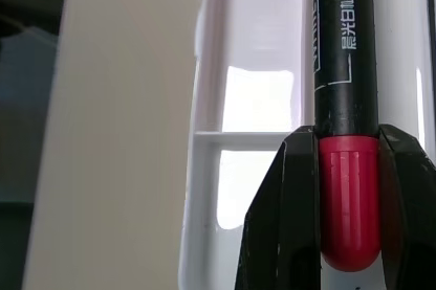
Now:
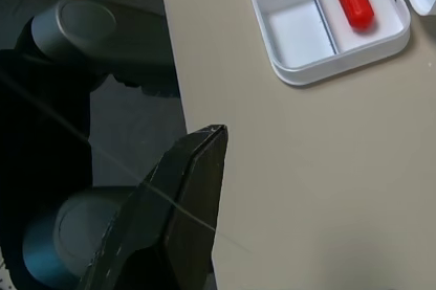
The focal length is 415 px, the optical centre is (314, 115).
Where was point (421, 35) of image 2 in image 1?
out of view
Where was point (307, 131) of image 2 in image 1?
out of view
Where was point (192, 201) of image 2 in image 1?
on the gripper
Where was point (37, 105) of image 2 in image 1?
out of view
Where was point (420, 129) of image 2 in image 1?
out of view
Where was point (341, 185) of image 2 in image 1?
out of view
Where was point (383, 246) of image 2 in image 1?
out of view
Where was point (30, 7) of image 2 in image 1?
out of view
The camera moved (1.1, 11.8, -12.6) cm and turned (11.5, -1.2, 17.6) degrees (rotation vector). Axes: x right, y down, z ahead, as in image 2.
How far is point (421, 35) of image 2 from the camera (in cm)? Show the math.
Match in image 1: out of view, so can't triangulate
Depth ≈ 24.7 cm
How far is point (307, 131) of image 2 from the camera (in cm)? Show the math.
Match in image 1: out of view, so can't triangulate
Depth ≈ 23.0 cm
